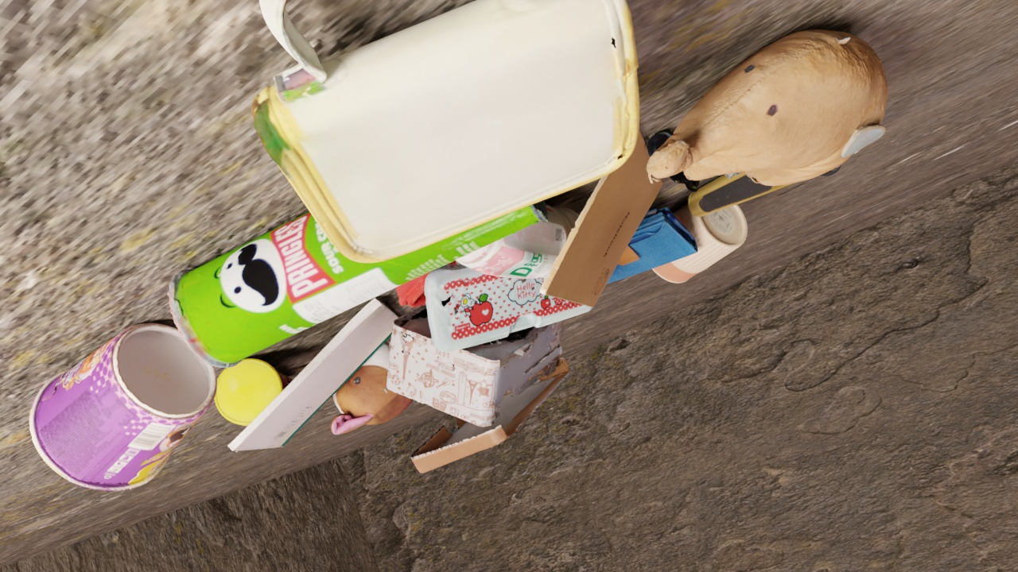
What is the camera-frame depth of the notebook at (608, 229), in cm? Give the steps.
Opposite edges: (641, 135), (550, 296)
True size across the line of sight ≈ 16.4 cm
Size in the image = √((641 - 550)² + (296 - 135)²) = 185 px
Focal length ≈ 730 px
Distance = focal length × true size / size in the image = 730 × 16.4 / 185 = 64.7 cm
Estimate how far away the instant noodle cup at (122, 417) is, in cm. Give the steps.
Opposite edges: (56, 473), (187, 343)
True size across the line of sight ≈ 14.3 cm
Size in the image = √((187 - 56)² + (473 - 343)²) = 185 px
Distance = focal length × true size / size in the image = 730 × 14.3 / 185 = 56.4 cm
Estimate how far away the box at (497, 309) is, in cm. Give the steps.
Opposite edges: (434, 344), (590, 306)
True size across the line of sight ≈ 16.2 cm
Size in the image = √((590 - 434)² + (344 - 306)²) = 161 px
Distance = focal length × true size / size in the image = 730 × 16.2 / 161 = 73.5 cm
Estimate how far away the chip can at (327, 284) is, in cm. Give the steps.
Opposite edges: (204, 358), (530, 207)
True size across the line of sight ≈ 22.8 cm
Size in the image = √((530 - 204)² + (358 - 207)²) = 359 px
Distance = focal length × true size / size in the image = 730 × 22.8 / 359 = 46.4 cm
